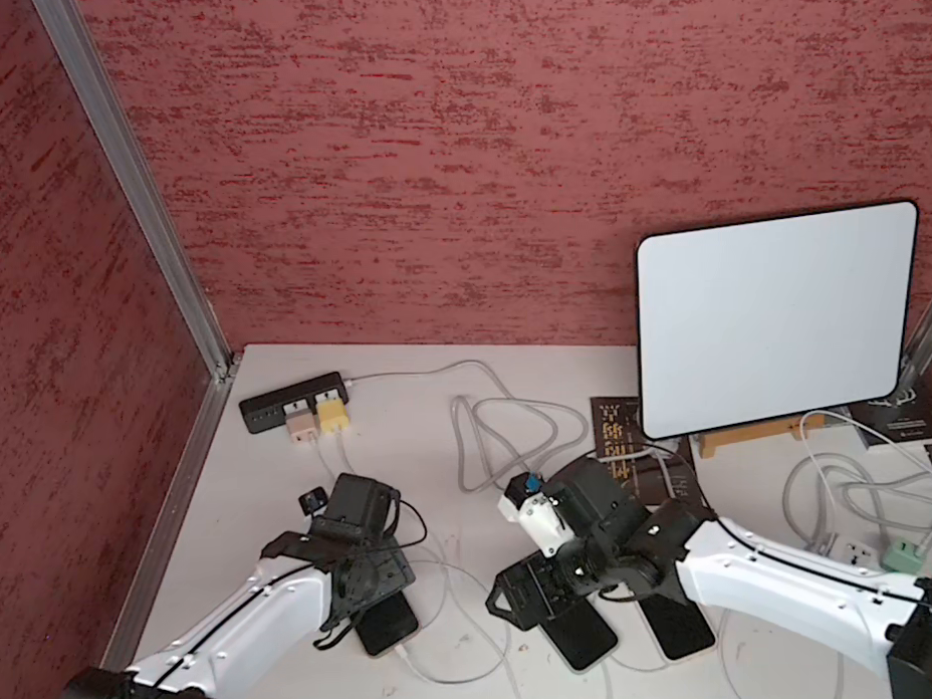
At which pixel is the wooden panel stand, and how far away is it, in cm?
(794, 427), 107.7 cm
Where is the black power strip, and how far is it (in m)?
(265, 411), 1.118 m
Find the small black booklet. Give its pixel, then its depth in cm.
(913, 416), 115.1 cm
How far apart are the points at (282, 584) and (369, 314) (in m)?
0.70
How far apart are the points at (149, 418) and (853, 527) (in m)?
1.02
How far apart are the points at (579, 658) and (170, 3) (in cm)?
91.0
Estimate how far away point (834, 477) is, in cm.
109.2
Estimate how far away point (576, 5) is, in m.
0.83
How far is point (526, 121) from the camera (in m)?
0.94
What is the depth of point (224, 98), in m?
0.93
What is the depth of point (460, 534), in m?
1.02
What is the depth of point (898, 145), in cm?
97.4
